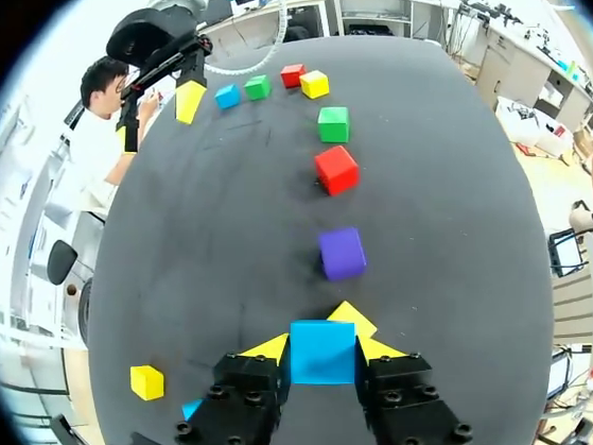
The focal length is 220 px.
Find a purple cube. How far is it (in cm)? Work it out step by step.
Location: (341, 253)
Opposite edges: (320, 258), (363, 250)
Size in the image = sqrt((363 - 320)^2 + (258 - 250)^2) = 44 px
True size: about 3.2 cm
Distance = focal length * true size / size in the image = 220 * 3.2 / 44 = 16.0 cm
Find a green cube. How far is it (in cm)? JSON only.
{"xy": [332, 123], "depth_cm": 20.9}
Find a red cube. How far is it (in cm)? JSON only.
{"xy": [336, 169], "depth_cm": 18.7}
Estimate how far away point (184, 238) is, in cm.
22.6
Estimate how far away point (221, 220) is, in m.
0.225
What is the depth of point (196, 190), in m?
0.245
